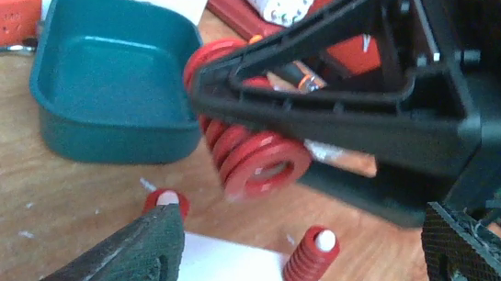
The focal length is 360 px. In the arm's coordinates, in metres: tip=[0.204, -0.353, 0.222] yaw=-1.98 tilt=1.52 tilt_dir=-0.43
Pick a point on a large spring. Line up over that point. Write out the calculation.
Large spring: at (250, 150)
Going straight down, the gripper lands: below the image
Gap right in the image ≈ -0.019 m
Gap up in the image ≈ 0.014 m
Image right, in the arm's axes = (cos(yaw), sin(yaw)) = (cos(-1.98), sin(-1.98)) = (-0.398, -0.917)
Image up, in the arm's axes = (-sin(yaw), cos(yaw)) = (0.917, -0.398)
Move = gap right × image right + gap up × image up = -0.019 × (-0.398, -0.917) + 0.014 × (0.917, -0.398) = (0.020, 0.012) m
New position = tip + move = (0.204, -0.353) + (0.020, 0.012) = (0.224, -0.341) m
Distance to move = √(0.020² + 0.012²) = 0.023 m
Lined up to begin with (within 0.02 m)? 0.023 ≥ 0.02, so no
